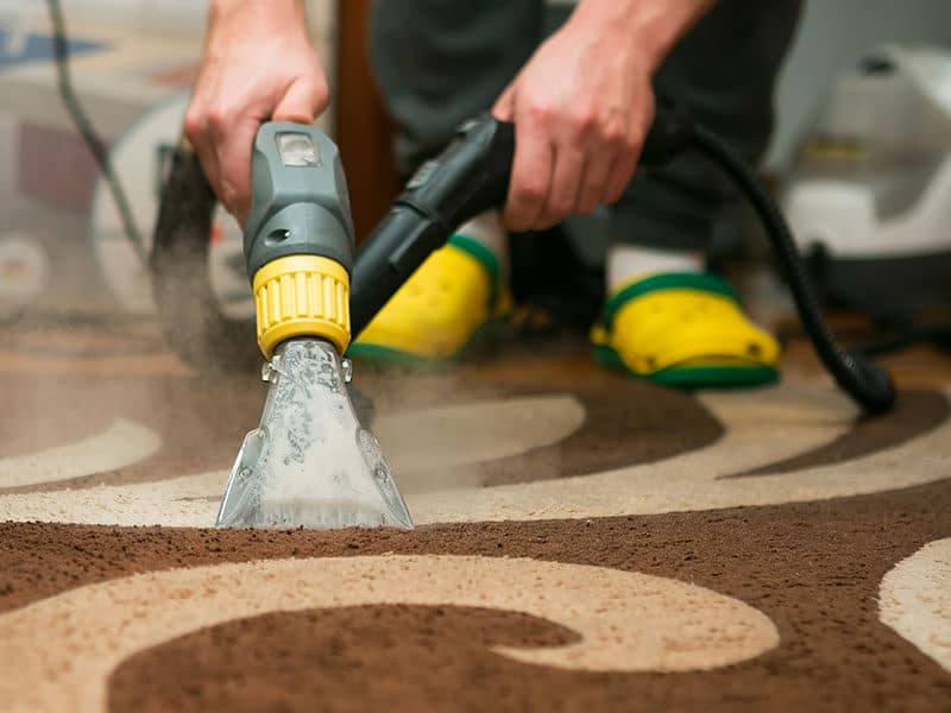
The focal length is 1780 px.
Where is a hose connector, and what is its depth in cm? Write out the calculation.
Pixel: (302, 301)
Opposite edges: (254, 304), (348, 298)
Span in pixels = √((348 - 254)² + (304 - 298)²) = 94 px
Actual span ≈ 6.5 cm
Distance = focal length × actual span / span in pixels = 1780 × 6.5 / 94 = 123.1 cm
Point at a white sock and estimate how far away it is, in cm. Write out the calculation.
Pixel: (647, 263)
Opposite edges: (608, 267), (703, 257)
Span in pixels = √((703 - 608)² + (267 - 257)²) = 96 px
Actual span ≈ 10.4 cm
Distance = focal length × actual span / span in pixels = 1780 × 10.4 / 96 = 192.8 cm
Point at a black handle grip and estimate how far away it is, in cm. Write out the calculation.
Pixel: (432, 213)
Opposite edges: (351, 329), (508, 122)
Span in pixels = √((508 - 351)² + (329 - 122)²) = 260 px
Actual span ≈ 21.2 cm
Distance = focal length × actual span / span in pixels = 1780 × 21.2 / 260 = 145.1 cm
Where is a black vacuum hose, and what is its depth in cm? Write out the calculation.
Pixel: (798, 278)
Opposite edges: (693, 124), (881, 411)
Span in pixels = √((881 - 693)² + (411 - 124)²) = 343 px
Actual span ≈ 32.1 cm
Distance = focal length × actual span / span in pixels = 1780 × 32.1 / 343 = 166.6 cm
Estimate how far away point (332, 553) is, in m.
1.144
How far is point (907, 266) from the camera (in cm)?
250.3
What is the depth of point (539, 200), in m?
1.486
